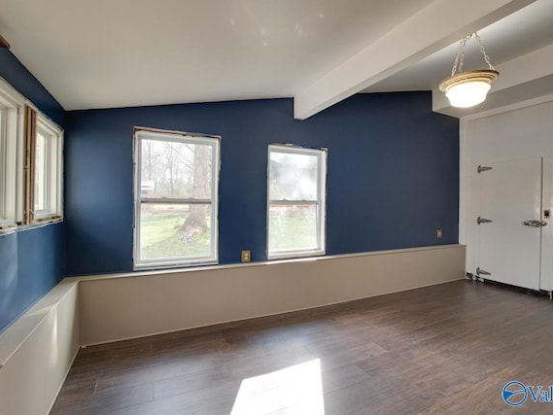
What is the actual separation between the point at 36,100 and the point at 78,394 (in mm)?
1960

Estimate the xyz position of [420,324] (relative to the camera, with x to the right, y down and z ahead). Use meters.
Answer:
(1.53, 1.24, 2.88)

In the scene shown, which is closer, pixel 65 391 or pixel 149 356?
pixel 65 391

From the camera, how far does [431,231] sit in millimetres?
4404

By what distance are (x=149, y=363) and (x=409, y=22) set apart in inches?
128

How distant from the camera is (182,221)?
2.93 meters

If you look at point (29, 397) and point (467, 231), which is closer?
point (29, 397)

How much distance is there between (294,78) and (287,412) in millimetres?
2735

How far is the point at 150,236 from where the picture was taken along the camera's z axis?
280 cm

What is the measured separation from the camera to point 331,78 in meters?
2.69

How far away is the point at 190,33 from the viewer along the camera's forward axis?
1.62 metres

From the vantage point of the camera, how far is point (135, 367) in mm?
2166

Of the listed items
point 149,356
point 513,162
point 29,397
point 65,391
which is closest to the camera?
point 29,397

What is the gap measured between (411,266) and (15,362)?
426 centimetres

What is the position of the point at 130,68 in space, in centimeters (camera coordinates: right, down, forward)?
(-98, -94, 190)

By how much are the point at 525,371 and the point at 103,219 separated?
3.70 metres

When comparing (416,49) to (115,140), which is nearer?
(416,49)

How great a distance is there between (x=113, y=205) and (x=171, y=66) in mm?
1395

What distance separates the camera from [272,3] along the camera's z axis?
59.4 inches

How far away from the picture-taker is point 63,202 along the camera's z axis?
2448 millimetres

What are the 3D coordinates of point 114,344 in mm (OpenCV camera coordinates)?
(-1434, 1214, 2499)

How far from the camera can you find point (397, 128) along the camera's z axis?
13.4 ft

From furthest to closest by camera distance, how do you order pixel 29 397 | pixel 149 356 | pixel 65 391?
pixel 149 356 > pixel 65 391 > pixel 29 397
